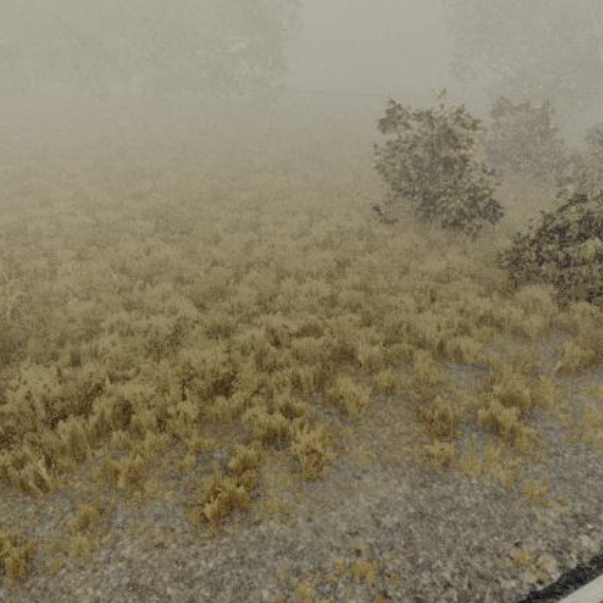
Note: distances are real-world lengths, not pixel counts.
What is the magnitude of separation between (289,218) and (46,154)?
1060 centimetres

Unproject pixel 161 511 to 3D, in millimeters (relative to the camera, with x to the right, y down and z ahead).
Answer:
(-1495, 2226, 5229)

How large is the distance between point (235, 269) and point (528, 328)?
6.27 m

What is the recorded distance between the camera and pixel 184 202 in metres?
13.8

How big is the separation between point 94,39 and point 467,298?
26.4 m

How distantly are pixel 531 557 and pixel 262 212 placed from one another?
11.0m

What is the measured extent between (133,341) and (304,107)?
1301 inches

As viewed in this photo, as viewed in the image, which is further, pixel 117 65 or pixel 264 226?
pixel 117 65

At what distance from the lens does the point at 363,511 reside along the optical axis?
5361 millimetres

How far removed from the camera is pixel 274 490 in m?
5.54

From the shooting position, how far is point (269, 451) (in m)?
6.01

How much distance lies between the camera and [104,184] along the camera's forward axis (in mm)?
14608

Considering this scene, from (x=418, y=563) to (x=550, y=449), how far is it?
2664 mm

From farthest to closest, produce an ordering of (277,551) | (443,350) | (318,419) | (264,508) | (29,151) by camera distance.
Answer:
(29,151)
(443,350)
(318,419)
(264,508)
(277,551)

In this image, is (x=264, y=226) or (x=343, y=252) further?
(x=264, y=226)

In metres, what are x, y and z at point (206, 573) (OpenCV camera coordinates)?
(-0.90, 2.57, 4.70)

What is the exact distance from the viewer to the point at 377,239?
1237 centimetres

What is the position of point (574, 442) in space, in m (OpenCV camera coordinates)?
(3.76, 1.90, 6.45)

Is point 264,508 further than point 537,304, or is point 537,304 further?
point 537,304

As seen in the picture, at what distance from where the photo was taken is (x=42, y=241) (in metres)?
11.0

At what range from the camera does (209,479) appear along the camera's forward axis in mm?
5155

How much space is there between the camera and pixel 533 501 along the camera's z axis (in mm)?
5535

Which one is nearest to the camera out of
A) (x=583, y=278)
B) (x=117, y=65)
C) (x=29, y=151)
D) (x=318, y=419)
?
(x=318, y=419)
